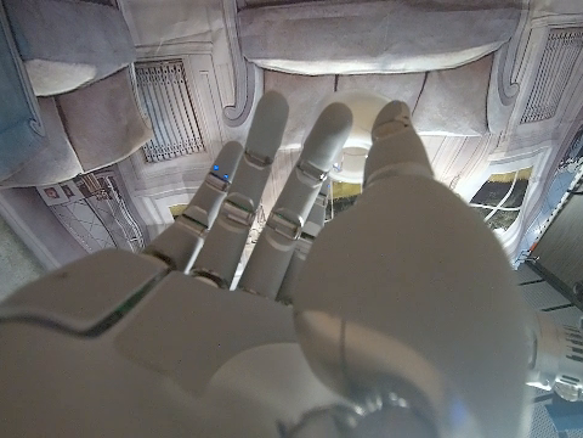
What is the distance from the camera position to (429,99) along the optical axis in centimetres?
62.7

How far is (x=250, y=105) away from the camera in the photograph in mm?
598

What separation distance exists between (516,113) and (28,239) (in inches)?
49.78

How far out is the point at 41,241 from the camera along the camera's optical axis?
0.67 metres

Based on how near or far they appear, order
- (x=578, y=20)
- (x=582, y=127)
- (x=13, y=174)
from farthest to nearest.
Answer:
1. (x=582, y=127)
2. (x=578, y=20)
3. (x=13, y=174)

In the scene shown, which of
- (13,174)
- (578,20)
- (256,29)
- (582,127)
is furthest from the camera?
(582,127)

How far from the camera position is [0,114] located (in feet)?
1.67

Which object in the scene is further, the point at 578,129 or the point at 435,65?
the point at 578,129

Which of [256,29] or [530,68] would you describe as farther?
[530,68]

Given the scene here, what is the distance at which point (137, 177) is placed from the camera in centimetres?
64.1

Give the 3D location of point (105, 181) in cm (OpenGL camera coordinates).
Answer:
(-45.2, 8.2, -64.4)

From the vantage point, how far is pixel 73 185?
0.62 meters

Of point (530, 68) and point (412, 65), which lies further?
point (530, 68)

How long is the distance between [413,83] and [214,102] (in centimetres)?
43.3

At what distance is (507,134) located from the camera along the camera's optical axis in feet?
2.38

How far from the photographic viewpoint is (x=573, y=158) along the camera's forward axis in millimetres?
848

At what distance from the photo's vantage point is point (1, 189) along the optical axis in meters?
0.58

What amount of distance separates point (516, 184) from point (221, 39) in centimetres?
88.9

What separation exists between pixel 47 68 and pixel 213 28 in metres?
0.30

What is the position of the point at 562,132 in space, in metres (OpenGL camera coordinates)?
(0.767, 0.225, -0.794)

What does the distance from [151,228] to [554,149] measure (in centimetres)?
117.7

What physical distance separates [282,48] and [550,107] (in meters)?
0.73

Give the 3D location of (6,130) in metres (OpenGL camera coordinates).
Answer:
(-0.563, 0.160, -0.523)
